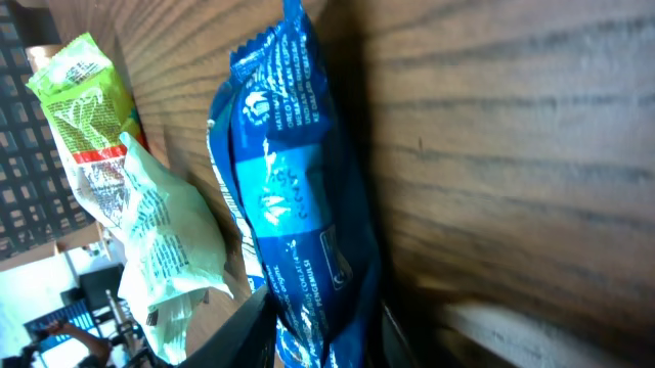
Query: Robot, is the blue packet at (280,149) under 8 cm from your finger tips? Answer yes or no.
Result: Yes
